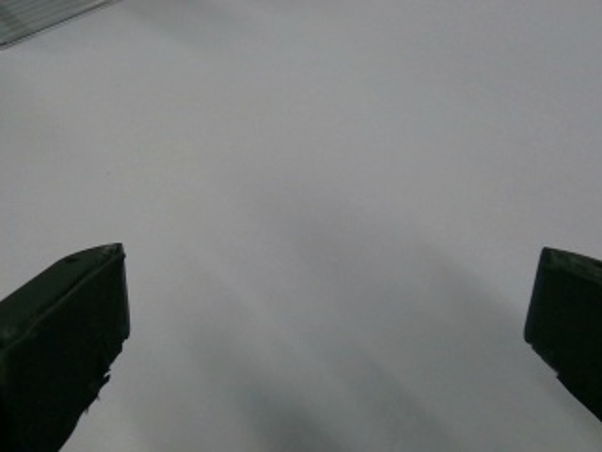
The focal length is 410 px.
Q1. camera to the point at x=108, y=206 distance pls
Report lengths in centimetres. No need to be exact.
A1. 18

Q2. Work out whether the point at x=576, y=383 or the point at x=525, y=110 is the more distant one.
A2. point at x=525, y=110

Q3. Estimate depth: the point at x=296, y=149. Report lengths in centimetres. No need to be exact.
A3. 20

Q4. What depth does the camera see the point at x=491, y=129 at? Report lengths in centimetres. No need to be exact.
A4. 20

